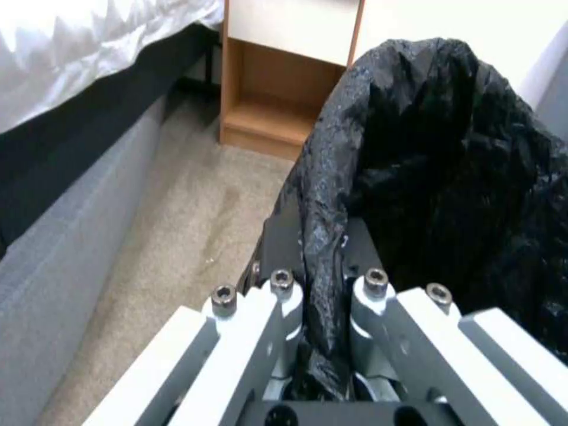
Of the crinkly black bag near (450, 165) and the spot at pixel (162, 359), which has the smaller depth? spot at pixel (162, 359)
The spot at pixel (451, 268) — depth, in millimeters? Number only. 219
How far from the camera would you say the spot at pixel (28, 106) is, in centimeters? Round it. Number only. 31
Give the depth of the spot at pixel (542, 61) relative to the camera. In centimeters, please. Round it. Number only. 111
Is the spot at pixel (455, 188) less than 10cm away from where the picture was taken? nope
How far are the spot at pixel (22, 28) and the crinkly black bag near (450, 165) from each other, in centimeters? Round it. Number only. 36
